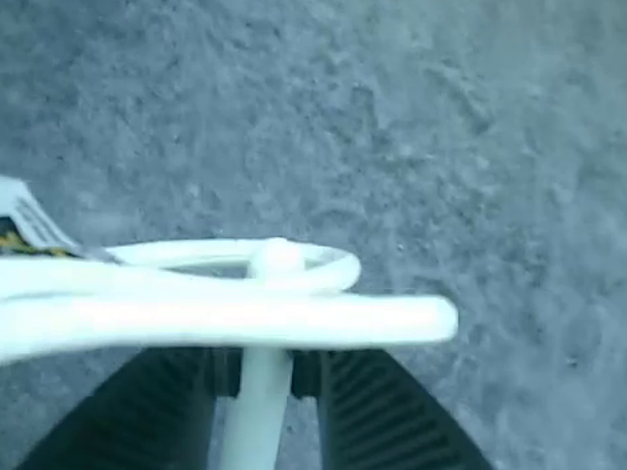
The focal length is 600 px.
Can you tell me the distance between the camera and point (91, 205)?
0.583 ft

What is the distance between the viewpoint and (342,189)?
173 mm

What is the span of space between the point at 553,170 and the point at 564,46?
0.035 metres

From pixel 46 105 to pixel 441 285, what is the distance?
12.7 cm

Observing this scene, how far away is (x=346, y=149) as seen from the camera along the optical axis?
173mm

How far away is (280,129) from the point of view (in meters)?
0.173

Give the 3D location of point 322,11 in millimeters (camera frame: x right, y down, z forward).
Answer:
(3, -65, 172)

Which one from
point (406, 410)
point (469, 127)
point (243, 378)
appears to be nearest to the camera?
point (406, 410)

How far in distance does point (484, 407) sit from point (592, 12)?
0.114 m

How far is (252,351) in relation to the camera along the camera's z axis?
0.397 ft

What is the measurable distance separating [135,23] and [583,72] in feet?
0.423

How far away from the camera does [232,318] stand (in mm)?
110

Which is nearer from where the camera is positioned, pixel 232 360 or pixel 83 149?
pixel 232 360

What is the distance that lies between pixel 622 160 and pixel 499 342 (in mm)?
61

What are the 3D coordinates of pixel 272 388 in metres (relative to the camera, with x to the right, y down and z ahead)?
(-0.008, 0.030, 0.121)

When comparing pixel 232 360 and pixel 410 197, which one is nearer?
pixel 232 360

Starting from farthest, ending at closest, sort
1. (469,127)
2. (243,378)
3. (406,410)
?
(469,127) > (243,378) > (406,410)

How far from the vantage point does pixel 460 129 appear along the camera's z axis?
170mm

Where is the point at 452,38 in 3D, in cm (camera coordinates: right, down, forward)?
(3.9, -5.6, 17.0)

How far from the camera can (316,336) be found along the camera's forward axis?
114 mm

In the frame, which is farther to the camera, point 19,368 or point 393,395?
point 19,368

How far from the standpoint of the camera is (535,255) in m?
0.170

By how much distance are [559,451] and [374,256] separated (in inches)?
2.89
